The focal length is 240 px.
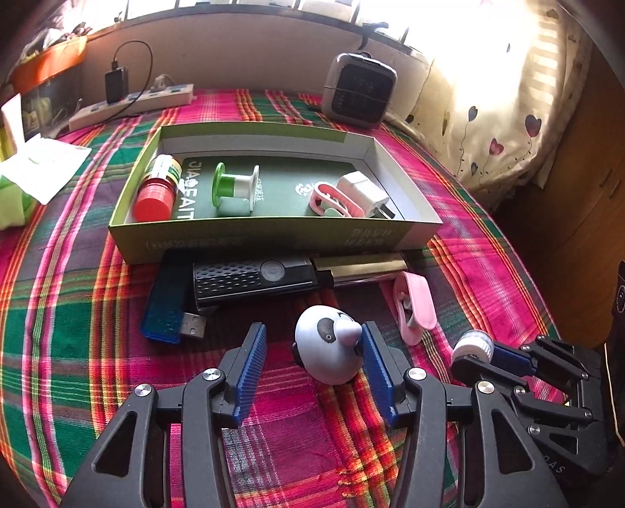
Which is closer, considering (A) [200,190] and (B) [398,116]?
(A) [200,190]

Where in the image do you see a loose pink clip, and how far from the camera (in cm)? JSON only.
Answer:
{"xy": [416, 304], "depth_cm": 13.7}

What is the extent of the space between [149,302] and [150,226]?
0.041 m

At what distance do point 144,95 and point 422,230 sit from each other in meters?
0.475

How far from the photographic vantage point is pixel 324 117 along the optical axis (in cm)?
37.7

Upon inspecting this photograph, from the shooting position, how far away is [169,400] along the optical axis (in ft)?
0.205

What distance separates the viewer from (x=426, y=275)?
7.39 inches

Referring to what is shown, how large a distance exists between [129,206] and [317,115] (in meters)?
0.363

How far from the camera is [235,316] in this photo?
129mm

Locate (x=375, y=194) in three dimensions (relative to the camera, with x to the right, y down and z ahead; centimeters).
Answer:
(5.6, -6.2, 19.9)

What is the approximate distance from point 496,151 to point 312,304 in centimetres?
64.1

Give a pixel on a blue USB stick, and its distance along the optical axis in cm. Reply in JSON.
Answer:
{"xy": [168, 308], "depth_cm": 10.7}

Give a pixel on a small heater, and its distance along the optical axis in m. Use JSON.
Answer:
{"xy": [359, 89], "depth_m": 0.318}

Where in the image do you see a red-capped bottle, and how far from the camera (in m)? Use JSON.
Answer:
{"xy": [156, 187], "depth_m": 0.130}

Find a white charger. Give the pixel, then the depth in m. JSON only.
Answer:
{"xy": [363, 192], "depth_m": 0.197}

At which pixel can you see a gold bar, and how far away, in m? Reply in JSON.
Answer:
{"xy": [363, 265], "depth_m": 0.162}

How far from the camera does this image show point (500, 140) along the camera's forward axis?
41.6 cm

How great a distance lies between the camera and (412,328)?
14.3 cm

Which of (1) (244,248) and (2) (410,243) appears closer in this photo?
(1) (244,248)

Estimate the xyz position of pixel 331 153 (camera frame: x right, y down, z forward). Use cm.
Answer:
(2.3, -13.1, 26.0)

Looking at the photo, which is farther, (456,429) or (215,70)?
(215,70)

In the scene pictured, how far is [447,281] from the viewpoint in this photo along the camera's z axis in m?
0.191

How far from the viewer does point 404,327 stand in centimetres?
14.3
